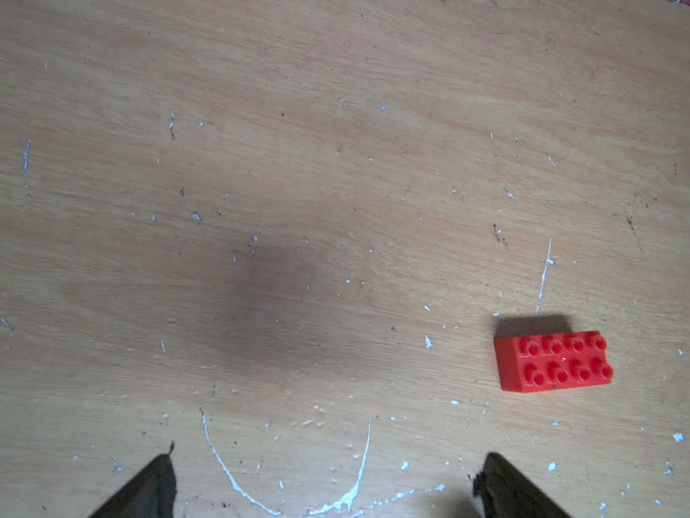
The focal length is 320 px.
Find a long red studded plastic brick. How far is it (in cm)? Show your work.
Location: (545, 362)
Edges: (498, 367), (605, 357)
Size in pixels = √((605 - 498)² + (367 - 357)²) = 107 px
Physical size ≈ 6.7 cm
Depth = focal length × physical size / size in pixels = 320 × 6.7 / 107 = 20.0 cm
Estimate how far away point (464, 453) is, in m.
0.199
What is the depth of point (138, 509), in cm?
7.7
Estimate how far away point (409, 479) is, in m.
0.191
